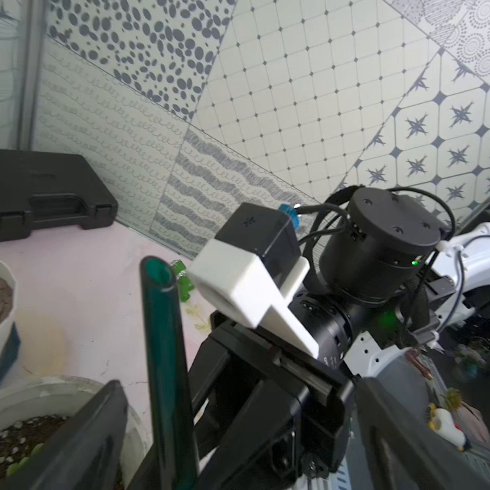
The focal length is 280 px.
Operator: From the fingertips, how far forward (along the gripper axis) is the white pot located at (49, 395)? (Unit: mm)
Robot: 100 mm
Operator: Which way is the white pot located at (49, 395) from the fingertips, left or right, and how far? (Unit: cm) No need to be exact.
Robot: left 17 cm
